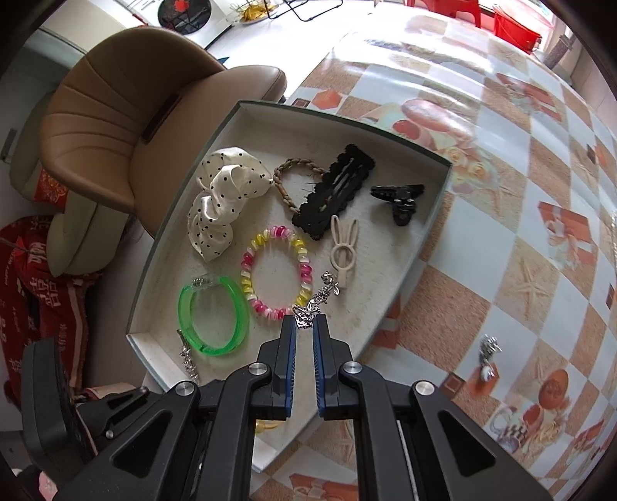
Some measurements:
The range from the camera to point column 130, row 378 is 103.9 centimetres.
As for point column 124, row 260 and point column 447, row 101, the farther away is point column 124, row 260.
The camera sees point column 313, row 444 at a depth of 16.7 centimetres.
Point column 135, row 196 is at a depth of 49.4 centimetres.
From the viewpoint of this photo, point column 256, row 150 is 21.3 centimetres away.
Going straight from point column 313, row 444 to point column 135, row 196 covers 65.1 centimetres.
